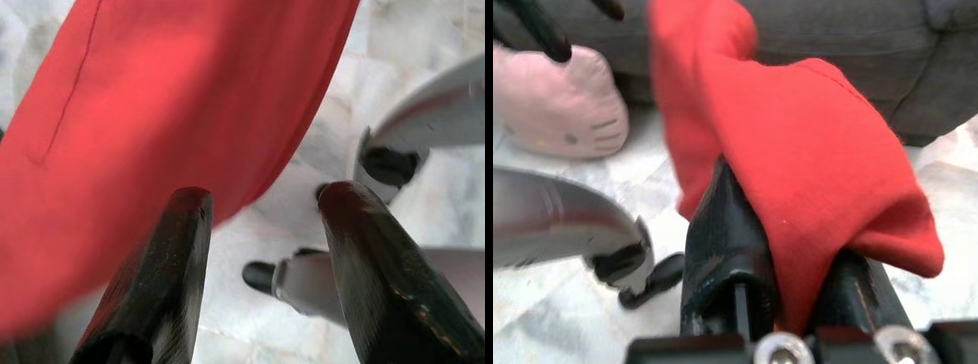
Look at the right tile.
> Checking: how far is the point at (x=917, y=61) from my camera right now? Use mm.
approx. 640 mm
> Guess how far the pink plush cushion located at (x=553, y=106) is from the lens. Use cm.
approx. 74.8 cm
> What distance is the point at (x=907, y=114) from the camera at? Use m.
approx. 0.789 m
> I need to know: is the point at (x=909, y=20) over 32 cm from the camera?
yes
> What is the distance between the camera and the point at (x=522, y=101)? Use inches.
approx. 29.3 in
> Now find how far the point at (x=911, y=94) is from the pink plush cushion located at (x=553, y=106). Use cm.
approx. 79.8 cm
